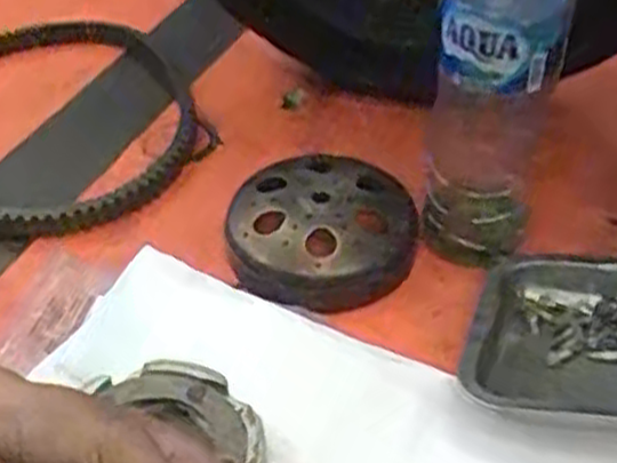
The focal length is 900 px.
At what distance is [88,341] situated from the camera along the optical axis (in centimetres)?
70.3

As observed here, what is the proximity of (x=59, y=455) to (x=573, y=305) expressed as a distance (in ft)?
1.479

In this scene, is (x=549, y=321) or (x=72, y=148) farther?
(x=72, y=148)

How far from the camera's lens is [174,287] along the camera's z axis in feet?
2.276

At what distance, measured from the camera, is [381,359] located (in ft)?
2.129

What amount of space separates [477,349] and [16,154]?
70.8cm

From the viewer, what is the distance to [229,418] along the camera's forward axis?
0.591 meters

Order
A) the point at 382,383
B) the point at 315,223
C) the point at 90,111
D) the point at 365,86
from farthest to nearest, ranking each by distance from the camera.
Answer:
1. the point at 90,111
2. the point at 365,86
3. the point at 315,223
4. the point at 382,383

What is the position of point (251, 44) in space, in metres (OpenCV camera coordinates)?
(-0.063, -0.209, 1.002)

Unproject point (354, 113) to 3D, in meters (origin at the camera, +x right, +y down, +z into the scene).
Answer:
(0.047, -0.120, 0.919)

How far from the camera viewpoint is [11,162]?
113.4 centimetres

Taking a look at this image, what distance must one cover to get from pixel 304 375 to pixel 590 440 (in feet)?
0.656

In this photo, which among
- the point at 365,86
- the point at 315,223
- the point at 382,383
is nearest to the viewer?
the point at 382,383

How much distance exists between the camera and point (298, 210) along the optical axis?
745mm

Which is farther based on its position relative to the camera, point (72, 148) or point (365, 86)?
point (72, 148)

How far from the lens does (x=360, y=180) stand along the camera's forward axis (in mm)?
787

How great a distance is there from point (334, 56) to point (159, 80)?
192mm

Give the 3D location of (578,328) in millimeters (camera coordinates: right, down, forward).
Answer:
(201, 72, 673)

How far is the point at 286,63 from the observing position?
977mm

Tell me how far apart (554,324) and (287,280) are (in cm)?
20.7

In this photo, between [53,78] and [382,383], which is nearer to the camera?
[382,383]

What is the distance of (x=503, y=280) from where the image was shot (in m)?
0.708

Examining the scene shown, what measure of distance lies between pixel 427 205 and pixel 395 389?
194 millimetres
